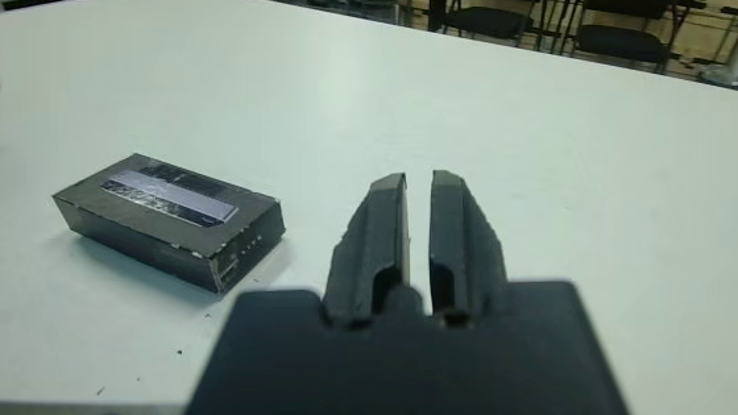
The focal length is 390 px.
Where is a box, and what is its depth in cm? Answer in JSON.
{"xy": [179, 243], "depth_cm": 19.8}
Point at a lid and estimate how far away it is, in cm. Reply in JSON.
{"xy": [166, 191], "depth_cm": 23.0}
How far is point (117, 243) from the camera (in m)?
0.216
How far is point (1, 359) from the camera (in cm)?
16.4
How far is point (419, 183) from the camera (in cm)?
29.8
